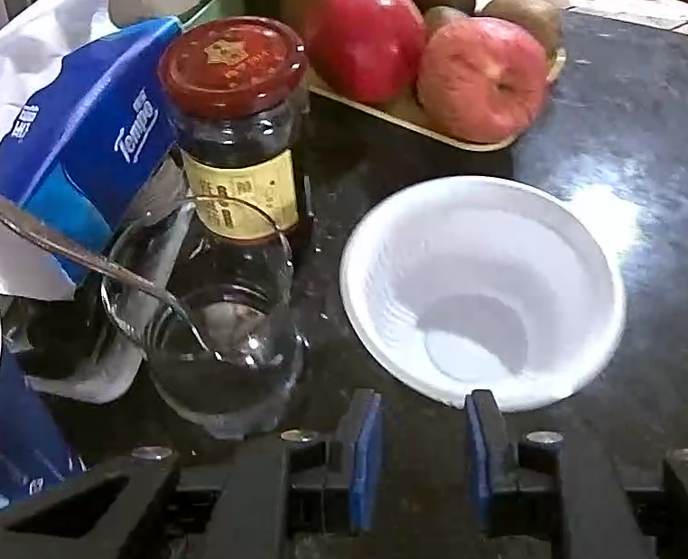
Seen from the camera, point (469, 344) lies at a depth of 13.9 in.
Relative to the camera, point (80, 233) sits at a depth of 12.1 in.
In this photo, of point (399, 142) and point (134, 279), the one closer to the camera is point (134, 279).
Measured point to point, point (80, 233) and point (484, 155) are 10.5 in apart.
